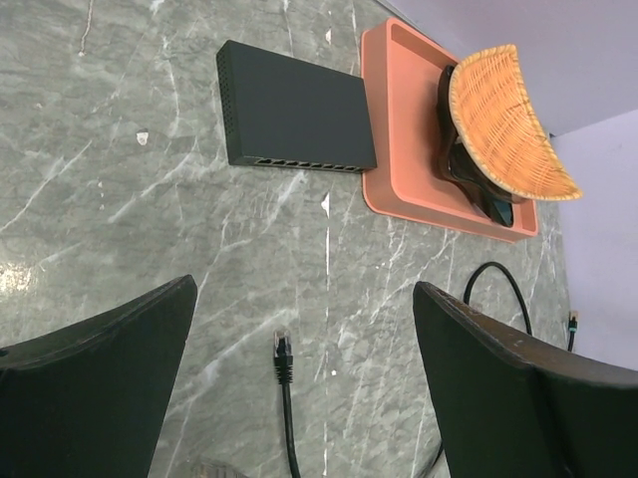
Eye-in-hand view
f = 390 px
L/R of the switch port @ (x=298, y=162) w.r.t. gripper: Left
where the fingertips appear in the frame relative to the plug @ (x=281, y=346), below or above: Above
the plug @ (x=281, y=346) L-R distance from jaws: Left: 2.5 centimeters
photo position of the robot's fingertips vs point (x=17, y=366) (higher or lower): Higher
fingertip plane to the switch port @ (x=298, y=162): 19.5 centimeters
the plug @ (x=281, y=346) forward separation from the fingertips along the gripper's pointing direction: 5.9 centimeters
